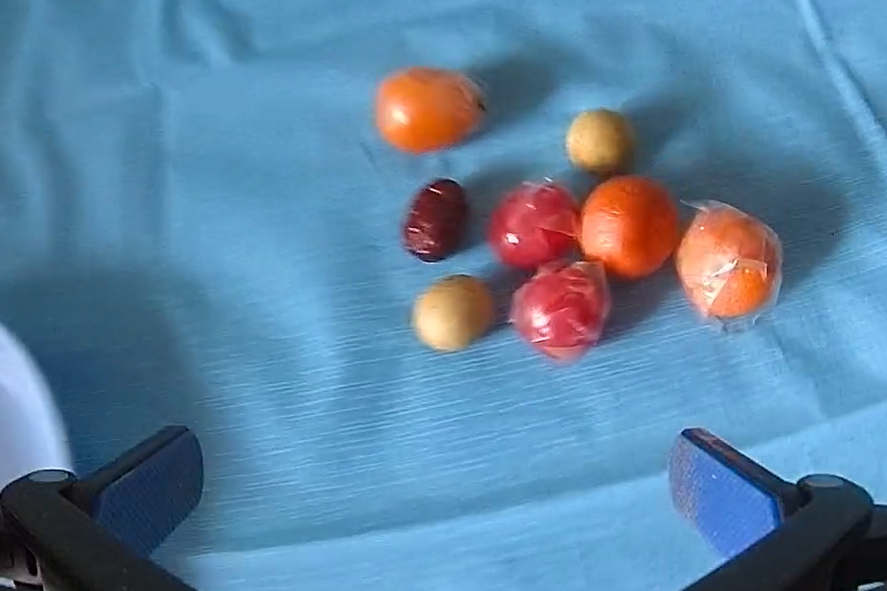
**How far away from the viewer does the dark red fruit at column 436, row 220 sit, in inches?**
10.3 in

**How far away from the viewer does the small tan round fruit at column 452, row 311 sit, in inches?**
9.6 in

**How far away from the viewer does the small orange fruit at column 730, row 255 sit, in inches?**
8.8 in

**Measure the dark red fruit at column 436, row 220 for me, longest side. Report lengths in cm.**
3.2 cm

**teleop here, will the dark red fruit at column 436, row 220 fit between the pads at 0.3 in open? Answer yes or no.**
no

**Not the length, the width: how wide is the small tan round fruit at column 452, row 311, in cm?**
2.9 cm

